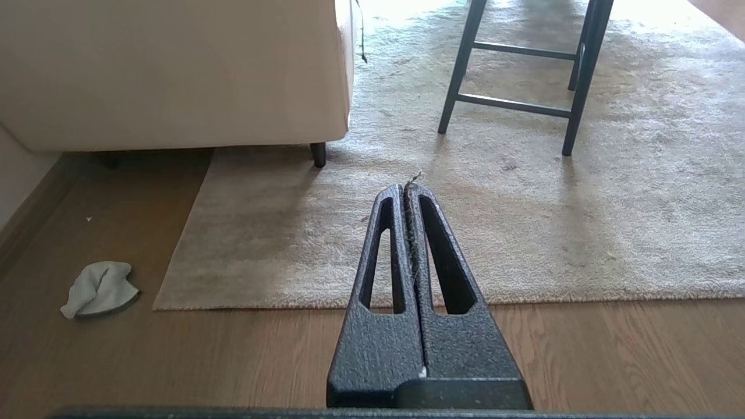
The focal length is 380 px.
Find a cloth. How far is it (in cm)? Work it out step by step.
Pixel: (99, 288)
Edge pixels: (88, 265), (102, 313)
Apparent span = sqrt((102 - 88)^2 + (313 - 265)^2) = 50 px
Physical span ≈ 11.6 cm
Distance from the camera = focal length * physical span / apparent span = 380 * 11.6 / 50 = 88.2 cm
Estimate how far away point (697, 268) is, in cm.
84.8
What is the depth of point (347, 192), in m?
1.032
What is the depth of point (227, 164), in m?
1.123
